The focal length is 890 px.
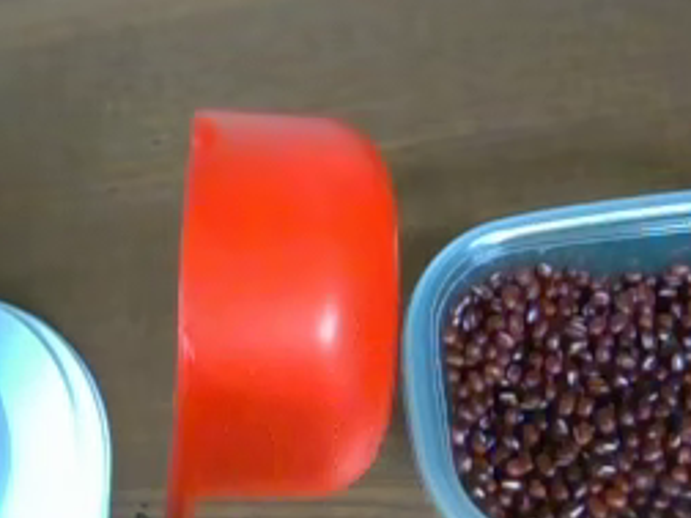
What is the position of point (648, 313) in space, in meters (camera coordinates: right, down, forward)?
(0.102, 0.019, 0.328)

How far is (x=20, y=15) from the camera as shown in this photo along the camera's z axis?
0.46 metres

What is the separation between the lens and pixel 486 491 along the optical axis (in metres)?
0.30

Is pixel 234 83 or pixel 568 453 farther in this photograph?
pixel 234 83

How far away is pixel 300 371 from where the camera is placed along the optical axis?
3.70 inches

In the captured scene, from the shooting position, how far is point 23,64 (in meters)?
0.45

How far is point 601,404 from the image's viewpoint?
31.1cm

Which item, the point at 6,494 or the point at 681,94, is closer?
the point at 6,494

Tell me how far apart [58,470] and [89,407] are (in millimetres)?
32

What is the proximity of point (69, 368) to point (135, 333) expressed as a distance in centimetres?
3.9

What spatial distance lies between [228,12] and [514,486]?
0.27 meters

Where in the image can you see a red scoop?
(278,319)

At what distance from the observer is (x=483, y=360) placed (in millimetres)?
318

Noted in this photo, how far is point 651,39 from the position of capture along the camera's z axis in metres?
0.42

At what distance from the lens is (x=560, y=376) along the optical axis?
0.32 metres

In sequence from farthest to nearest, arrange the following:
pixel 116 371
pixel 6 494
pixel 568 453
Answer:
pixel 116 371 > pixel 6 494 > pixel 568 453

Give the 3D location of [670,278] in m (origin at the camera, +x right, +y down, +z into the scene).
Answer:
(0.110, 0.007, 0.333)

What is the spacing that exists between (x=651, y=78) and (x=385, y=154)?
11.6cm
